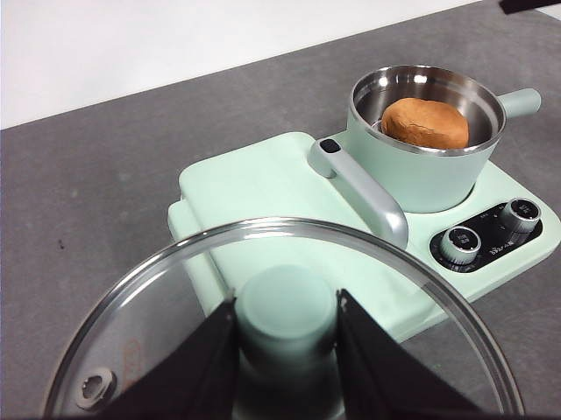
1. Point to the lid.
[166, 340]
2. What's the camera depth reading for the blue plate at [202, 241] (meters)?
no blue plate visible
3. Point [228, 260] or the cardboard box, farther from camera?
no cardboard box in this image
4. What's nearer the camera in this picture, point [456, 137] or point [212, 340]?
point [212, 340]
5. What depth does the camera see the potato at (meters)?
0.406 m
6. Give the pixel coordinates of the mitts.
not in frame
